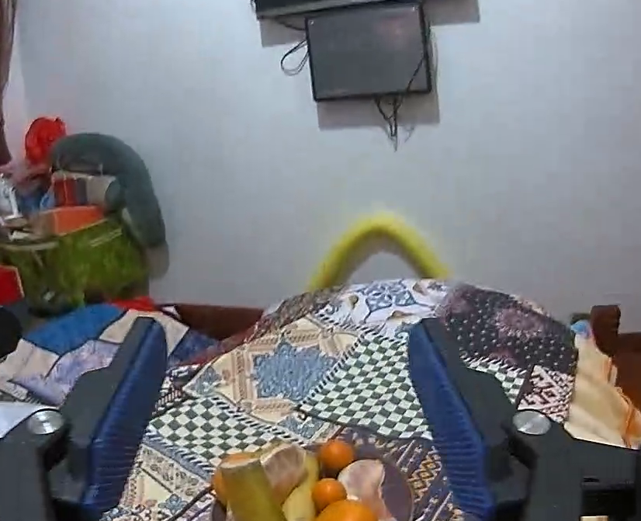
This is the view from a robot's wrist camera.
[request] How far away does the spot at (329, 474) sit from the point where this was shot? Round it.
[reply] 0.47 metres
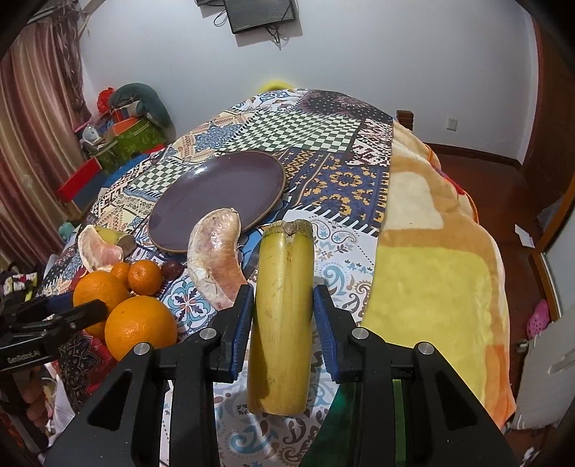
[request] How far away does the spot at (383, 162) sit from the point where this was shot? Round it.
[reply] 0.28 metres
